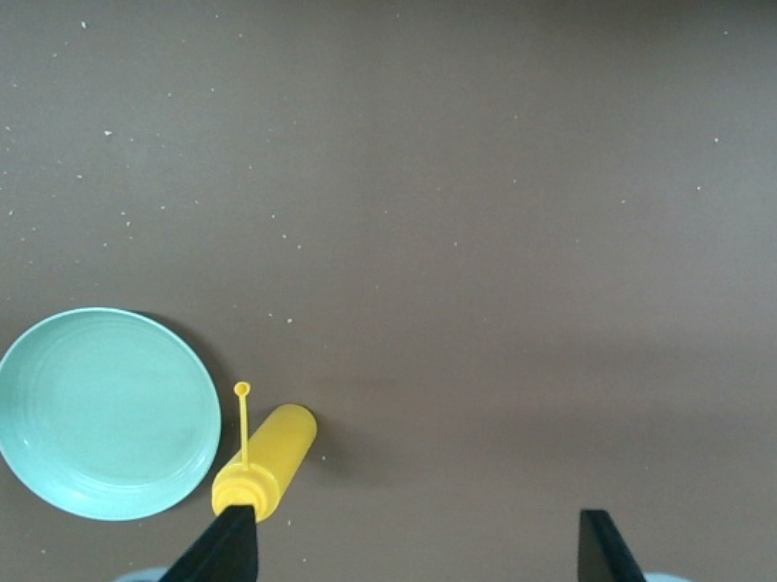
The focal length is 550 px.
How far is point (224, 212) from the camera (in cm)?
49.2
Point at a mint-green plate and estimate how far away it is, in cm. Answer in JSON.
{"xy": [111, 417], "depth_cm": 51.0}
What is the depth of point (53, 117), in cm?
47.2
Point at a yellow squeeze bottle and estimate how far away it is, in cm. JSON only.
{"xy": [254, 478], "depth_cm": 37.4}
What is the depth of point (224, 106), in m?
0.478
